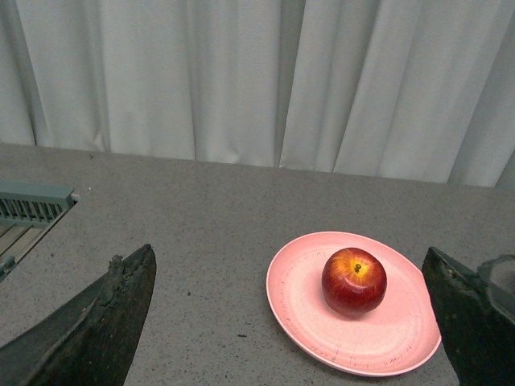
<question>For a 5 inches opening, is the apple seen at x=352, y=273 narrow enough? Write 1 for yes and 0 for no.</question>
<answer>1</answer>
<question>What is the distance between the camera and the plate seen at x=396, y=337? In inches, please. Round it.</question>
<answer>15 inches</answer>
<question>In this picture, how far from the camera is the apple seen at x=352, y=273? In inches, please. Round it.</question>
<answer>15 inches</answer>
